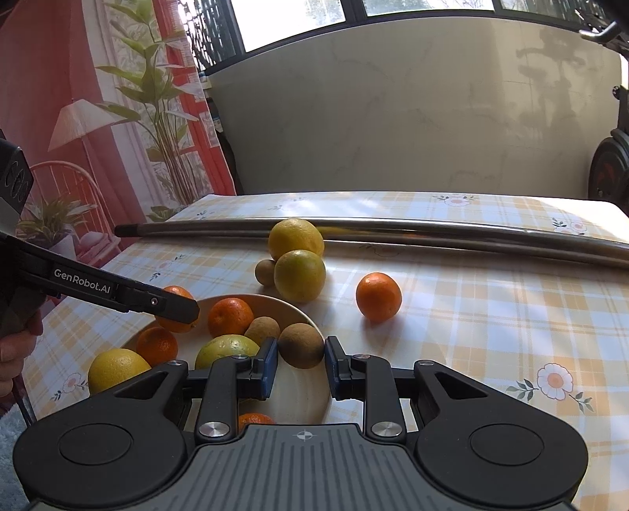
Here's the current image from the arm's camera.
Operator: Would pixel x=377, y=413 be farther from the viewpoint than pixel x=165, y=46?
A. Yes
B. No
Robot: B
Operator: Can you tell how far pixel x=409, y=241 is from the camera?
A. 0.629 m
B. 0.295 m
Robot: B
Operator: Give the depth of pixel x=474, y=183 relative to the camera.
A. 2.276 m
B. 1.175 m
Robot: B
